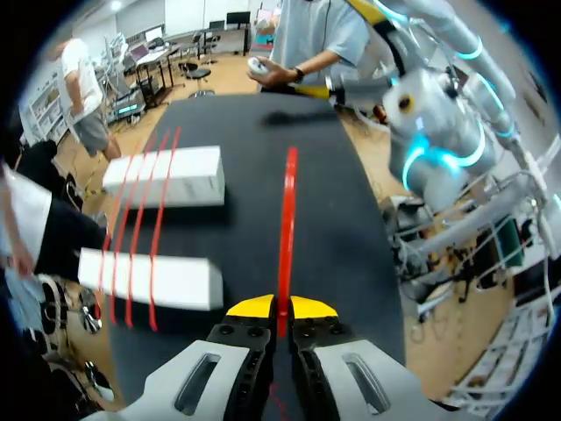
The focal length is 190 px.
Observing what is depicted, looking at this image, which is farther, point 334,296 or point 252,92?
point 252,92

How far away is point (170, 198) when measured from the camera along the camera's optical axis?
1.126 ft

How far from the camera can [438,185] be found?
23.2cm

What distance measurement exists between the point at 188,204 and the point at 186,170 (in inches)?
4.31

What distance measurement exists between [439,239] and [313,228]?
984mm

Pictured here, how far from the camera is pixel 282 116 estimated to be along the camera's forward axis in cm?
57.9

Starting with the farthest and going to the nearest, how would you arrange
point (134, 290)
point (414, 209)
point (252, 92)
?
point (252, 92), point (414, 209), point (134, 290)

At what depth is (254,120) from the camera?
0.546 metres

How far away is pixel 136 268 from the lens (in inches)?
7.89

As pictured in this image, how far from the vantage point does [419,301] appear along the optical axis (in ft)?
2.497

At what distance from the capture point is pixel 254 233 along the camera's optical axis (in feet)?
1.228

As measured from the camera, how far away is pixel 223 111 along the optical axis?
552 mm

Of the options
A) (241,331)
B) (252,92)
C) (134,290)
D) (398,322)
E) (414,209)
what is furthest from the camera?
(252,92)

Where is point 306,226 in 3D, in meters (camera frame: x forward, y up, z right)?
(0.400, -0.022, 0.047)

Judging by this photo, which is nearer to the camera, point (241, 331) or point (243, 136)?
point (241, 331)

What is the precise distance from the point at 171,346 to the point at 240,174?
41.8 centimetres

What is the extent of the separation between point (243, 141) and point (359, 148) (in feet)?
5.378

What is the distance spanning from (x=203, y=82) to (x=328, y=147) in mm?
2789

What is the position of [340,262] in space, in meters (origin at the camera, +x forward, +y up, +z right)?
(0.375, -0.098, 0.119)

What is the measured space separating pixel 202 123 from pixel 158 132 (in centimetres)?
16.2

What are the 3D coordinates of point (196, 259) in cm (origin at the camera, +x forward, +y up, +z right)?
(33.0, -8.4, -17.2)

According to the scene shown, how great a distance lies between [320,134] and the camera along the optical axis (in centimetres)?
55.9

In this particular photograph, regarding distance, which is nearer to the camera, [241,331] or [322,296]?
[241,331]
